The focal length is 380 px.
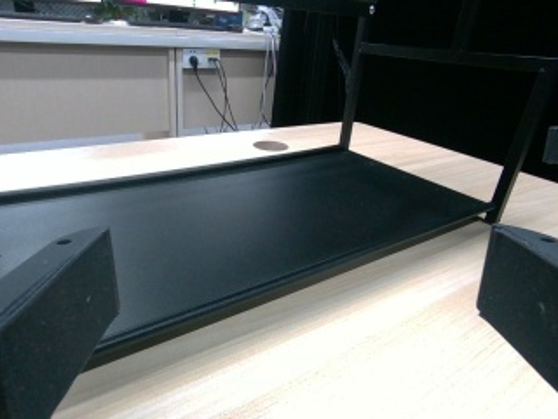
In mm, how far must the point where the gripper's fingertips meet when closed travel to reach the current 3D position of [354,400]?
94

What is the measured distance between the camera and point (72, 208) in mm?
276

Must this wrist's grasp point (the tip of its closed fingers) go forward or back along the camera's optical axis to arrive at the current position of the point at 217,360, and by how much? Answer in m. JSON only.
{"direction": "forward", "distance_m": 0.062}

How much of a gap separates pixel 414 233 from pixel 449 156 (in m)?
0.295

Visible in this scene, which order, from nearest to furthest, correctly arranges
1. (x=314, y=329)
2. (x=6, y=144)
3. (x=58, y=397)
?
1. (x=58, y=397)
2. (x=314, y=329)
3. (x=6, y=144)

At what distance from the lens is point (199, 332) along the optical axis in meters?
0.190

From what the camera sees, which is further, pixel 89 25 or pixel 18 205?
pixel 89 25

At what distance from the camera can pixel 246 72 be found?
5.810 ft

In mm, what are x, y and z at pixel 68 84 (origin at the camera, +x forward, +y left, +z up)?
(1411, 801, 475)

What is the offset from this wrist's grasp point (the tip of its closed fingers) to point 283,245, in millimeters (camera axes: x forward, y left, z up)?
(142, 3, -16)

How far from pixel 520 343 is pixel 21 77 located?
165.6 centimetres

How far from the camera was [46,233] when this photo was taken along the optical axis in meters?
0.243

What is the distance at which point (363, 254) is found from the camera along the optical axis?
9.71 inches

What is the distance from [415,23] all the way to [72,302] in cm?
141.9

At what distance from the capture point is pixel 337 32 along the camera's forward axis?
1.494 metres

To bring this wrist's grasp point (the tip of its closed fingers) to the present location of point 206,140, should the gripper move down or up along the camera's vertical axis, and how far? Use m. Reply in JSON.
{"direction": "up", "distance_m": 0.102}

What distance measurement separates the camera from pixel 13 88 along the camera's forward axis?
1.323 m

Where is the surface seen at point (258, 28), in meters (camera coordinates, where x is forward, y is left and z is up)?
(1.923, 0.103, 0.919)

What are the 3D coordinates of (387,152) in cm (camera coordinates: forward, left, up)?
(51.8, -14.7, 7.7)

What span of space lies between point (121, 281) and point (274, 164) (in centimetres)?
22.3

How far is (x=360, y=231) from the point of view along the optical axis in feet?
0.926

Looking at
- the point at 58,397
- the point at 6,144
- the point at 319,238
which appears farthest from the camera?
the point at 6,144

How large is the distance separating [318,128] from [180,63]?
1.162m

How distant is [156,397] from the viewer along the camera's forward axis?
0.156 meters

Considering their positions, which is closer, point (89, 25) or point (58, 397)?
point (58, 397)

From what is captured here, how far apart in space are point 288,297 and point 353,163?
0.781ft
